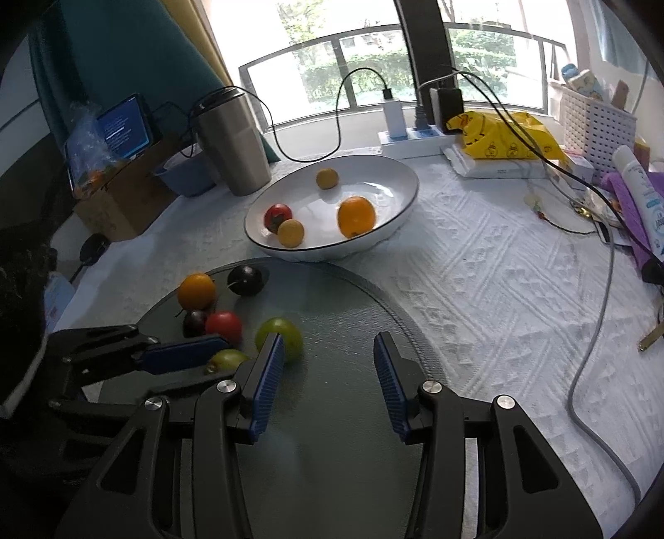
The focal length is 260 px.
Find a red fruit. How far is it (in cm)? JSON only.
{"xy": [277, 214], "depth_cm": 23.7}
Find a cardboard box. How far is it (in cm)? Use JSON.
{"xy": [128, 205], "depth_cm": 36.1}
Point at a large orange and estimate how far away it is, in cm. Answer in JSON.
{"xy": [197, 292], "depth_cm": 19.5}
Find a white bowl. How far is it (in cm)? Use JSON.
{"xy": [384, 180], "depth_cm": 26.5}
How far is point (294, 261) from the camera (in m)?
0.210
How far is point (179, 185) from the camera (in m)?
0.400
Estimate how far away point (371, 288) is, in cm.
18.1
